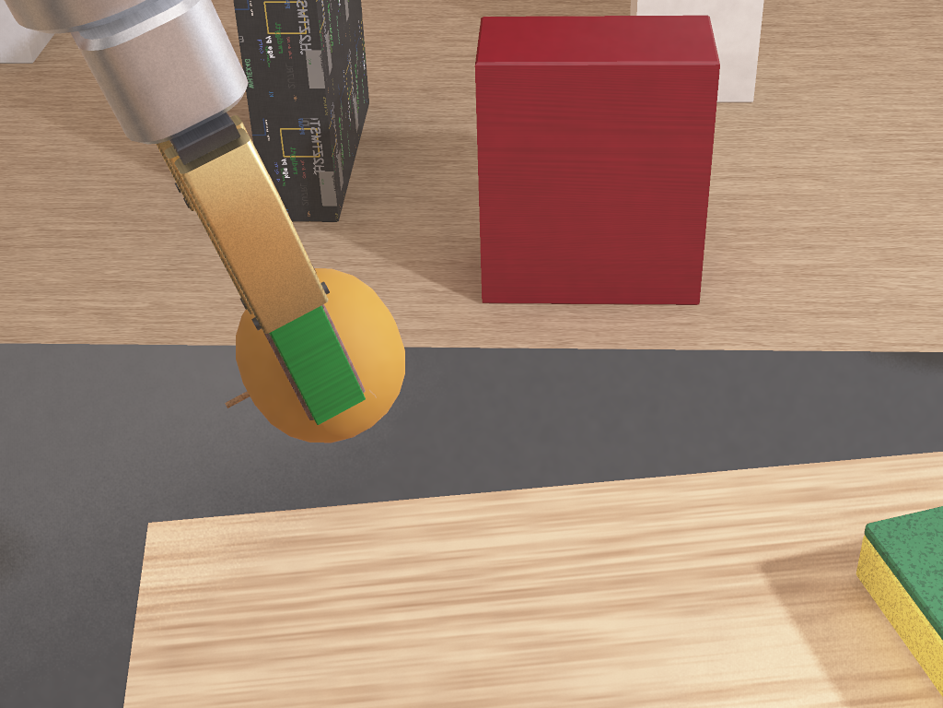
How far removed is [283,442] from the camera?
72.6 cm

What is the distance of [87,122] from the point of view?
291.5cm

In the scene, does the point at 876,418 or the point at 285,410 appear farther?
the point at 876,418

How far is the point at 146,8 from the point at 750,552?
388 millimetres

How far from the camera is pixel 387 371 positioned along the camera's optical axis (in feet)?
1.74

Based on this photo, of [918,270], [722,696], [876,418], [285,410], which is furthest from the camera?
[918,270]

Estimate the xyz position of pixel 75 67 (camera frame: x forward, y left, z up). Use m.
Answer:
(3.144, 0.924, 0.668)

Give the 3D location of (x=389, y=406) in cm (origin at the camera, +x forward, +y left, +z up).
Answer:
(54.2, 3.3, -2.1)

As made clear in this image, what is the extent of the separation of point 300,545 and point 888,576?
10.92 inches

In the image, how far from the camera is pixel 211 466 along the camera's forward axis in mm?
712

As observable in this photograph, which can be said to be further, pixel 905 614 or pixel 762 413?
pixel 762 413

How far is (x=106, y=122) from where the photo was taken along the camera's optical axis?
2.91 m

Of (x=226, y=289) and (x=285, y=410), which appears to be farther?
(x=226, y=289)

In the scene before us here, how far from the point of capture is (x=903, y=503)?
67.3 centimetres

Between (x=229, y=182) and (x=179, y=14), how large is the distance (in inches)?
2.12

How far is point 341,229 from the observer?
99.42 inches

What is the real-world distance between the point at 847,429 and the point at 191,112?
16.92 inches

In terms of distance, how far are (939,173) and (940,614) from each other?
2225mm

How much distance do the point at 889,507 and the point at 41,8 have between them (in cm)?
46.5

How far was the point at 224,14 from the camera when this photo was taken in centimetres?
337.7

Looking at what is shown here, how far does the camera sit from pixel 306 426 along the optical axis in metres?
0.53

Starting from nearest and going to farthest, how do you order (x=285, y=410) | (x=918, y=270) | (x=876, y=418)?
(x=285, y=410), (x=876, y=418), (x=918, y=270)

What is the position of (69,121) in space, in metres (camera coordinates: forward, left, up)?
(2.921, 0.873, 0.505)
